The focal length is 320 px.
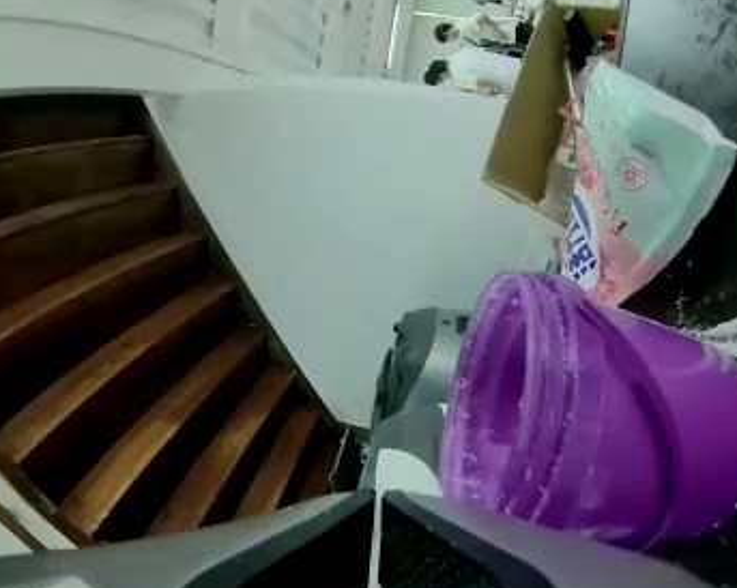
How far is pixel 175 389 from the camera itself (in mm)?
1124

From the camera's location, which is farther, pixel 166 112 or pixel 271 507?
pixel 166 112

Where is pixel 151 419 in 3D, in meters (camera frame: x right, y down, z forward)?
(-0.767, 0.420, 0.972)

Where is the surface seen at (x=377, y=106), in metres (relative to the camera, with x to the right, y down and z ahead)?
(0.029, -0.760, 1.240)

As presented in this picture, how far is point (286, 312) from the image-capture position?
1.600m

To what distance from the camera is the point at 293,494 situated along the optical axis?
139.0cm

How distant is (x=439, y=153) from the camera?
1239 mm

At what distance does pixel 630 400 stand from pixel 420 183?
128.3 centimetres

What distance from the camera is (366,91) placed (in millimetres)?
1223

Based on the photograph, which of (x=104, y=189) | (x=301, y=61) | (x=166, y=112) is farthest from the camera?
(x=301, y=61)

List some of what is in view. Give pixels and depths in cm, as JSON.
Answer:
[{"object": "tub", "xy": [617, 410], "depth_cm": 10.0}]

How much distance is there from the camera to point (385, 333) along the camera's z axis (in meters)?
1.537

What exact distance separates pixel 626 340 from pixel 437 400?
36.85 inches

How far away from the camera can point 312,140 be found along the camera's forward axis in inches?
51.92

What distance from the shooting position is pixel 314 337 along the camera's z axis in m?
1.625

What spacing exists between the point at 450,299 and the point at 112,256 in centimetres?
139.9

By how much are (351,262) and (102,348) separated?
103.0cm

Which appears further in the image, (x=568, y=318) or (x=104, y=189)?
(x=104, y=189)
